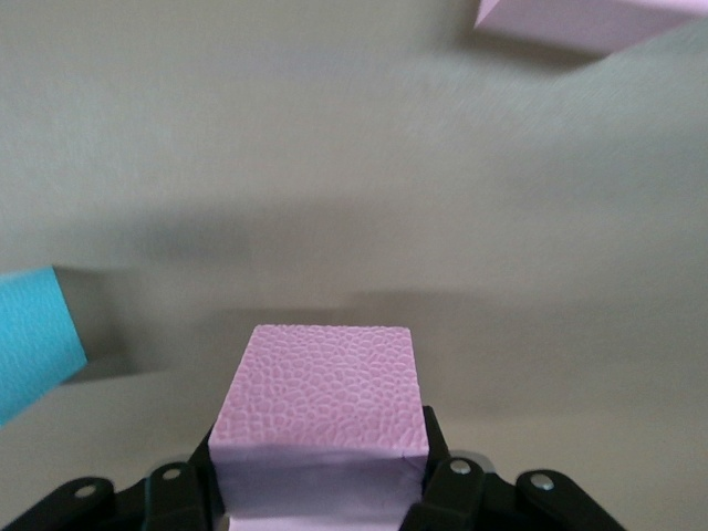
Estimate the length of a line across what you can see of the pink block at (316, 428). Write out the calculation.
Actual span ~ 5.9 cm
Edges: (214, 428), (424, 428)
Span in pixels = 424 - 214 = 210 px
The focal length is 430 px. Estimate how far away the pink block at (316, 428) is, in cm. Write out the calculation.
Distance = focal length * actual span / span in pixels = 430 * 5.9 / 210 = 12.1 cm
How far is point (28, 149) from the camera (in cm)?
20.6
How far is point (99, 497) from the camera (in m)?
0.101
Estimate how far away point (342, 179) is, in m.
0.206
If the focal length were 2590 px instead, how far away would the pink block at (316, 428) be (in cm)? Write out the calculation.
Distance = focal length * actual span / span in pixels = 2590 * 5.9 / 210 = 72.8 cm
